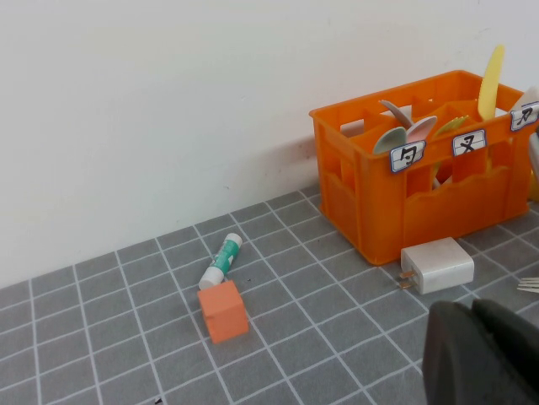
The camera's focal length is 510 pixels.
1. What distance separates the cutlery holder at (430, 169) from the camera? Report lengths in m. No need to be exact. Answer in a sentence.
The cutlery holder at (430, 169) lies at roughly 0.51 meters from the camera.
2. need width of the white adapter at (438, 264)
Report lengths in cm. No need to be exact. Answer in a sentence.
The white adapter at (438, 264) has a width of 7 centimeters.
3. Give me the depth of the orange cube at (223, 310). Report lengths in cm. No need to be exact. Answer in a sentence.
Looking through the camera, the orange cube at (223, 310) is about 46 centimeters away.
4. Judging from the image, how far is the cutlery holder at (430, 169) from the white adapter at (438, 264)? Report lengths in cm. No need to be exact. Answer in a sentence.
The vector from the cutlery holder at (430, 169) to the white adapter at (438, 264) has a length of 10 centimeters.
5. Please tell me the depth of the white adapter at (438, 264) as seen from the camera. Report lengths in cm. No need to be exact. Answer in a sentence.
The white adapter at (438, 264) has a depth from the camera of 49 centimeters.
